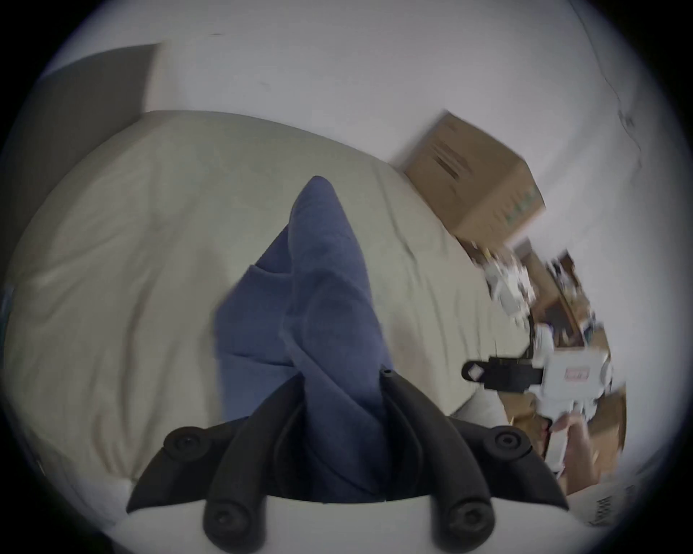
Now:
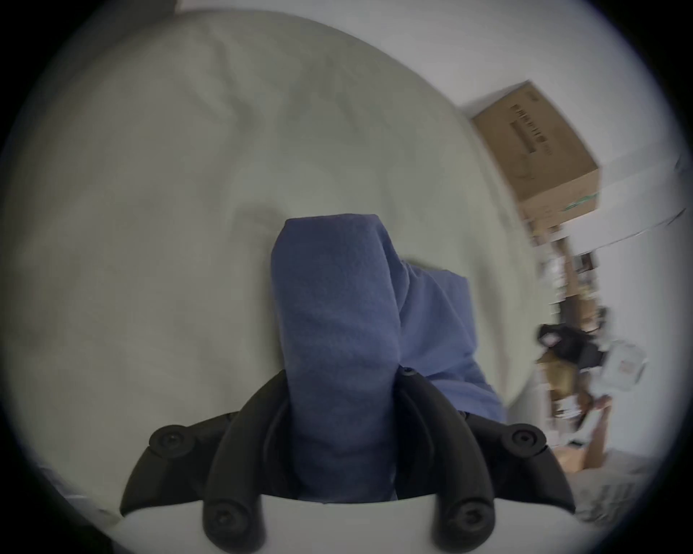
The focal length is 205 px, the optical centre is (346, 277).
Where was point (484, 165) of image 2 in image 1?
[388, 207]
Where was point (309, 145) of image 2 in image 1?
[175, 235]
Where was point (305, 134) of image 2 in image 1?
[175, 229]
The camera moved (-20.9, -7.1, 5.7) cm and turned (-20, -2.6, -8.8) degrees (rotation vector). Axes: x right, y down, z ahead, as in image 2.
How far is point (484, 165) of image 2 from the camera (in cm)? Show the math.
Match in image 1: (388, 207)
Lens distortion: too large to triangulate
Depth ≈ 48.5 cm
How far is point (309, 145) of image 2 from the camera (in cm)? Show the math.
Match in image 1: (175, 235)
Lens distortion: too large to triangulate
Depth ≈ 15.7 cm
